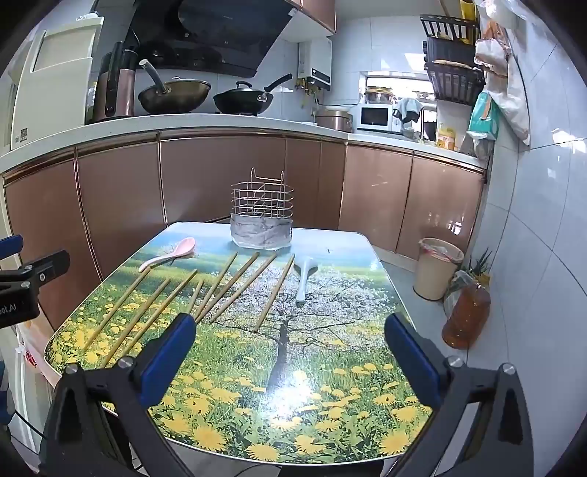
Checking: how far is the surface at <343, 421> from my camera right now?
7.0 inches

Is the surface at <176, 107> or the surface at <316, 84> the nearer one?
the surface at <176, 107>

Depth-wise, which is further back, the surface at <404, 109> or the surface at <476, 283>?
the surface at <404, 109>

Which one is closer to the lens, the surface at <359, 186> or the surface at <122, 318>, in this image?
the surface at <122, 318>

Roughly how far is the surface at <404, 109> from the surface at <359, 186> in the actual scene?
26.9 inches

